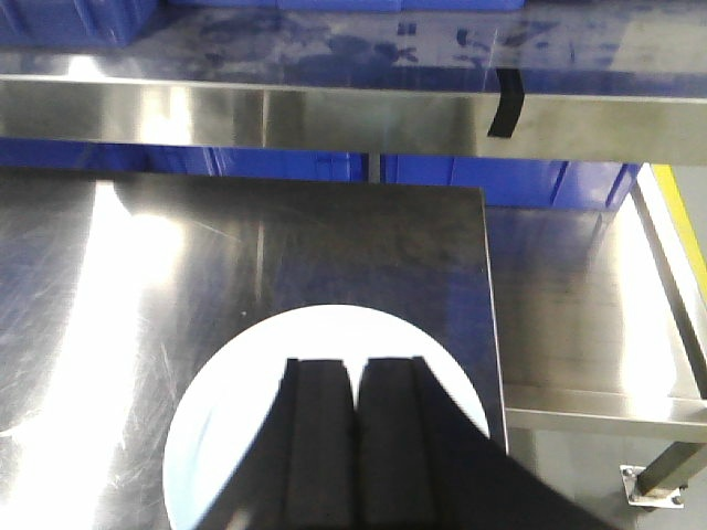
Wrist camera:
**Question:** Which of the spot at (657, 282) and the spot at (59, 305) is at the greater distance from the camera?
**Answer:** the spot at (657, 282)

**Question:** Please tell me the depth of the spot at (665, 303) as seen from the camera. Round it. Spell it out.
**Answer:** ninety-one centimetres

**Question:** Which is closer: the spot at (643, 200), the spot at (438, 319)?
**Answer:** the spot at (438, 319)

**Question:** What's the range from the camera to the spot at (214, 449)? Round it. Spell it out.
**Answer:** thirty-three centimetres

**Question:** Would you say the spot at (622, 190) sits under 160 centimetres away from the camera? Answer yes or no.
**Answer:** yes

